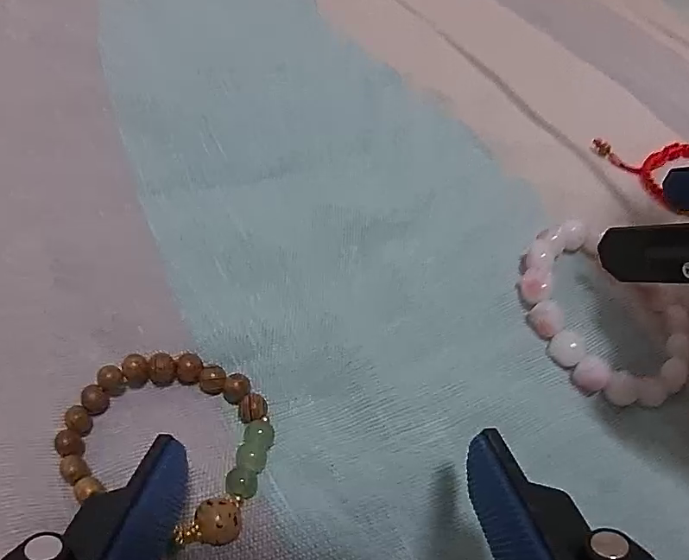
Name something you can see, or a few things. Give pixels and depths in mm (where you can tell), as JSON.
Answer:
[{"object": "striped bed sheet", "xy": [263, 163], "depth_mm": 210}, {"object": "brown wooden-bead bracelet", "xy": [160, 366]}]

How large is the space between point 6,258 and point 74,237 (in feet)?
0.093

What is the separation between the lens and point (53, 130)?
21.6 centimetres

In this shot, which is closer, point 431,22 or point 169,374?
point 169,374

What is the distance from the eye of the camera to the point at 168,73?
25.0 centimetres

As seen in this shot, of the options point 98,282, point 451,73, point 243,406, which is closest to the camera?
point 243,406

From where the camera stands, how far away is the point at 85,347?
150 mm

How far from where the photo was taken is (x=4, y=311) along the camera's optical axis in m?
0.154

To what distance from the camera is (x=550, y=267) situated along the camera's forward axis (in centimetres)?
18.3

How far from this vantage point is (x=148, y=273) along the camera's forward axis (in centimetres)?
17.0

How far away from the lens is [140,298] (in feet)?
0.535

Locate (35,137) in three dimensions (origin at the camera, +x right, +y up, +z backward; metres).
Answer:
(-0.143, 0.069, -0.212)

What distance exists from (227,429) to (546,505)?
88 millimetres

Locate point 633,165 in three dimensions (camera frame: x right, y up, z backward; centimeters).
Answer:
(14.8, 6.0, -23.9)

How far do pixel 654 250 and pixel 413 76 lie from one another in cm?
16.6

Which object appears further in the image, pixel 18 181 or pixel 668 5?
pixel 668 5

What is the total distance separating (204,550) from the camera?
0.119 metres

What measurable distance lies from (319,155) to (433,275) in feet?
0.239
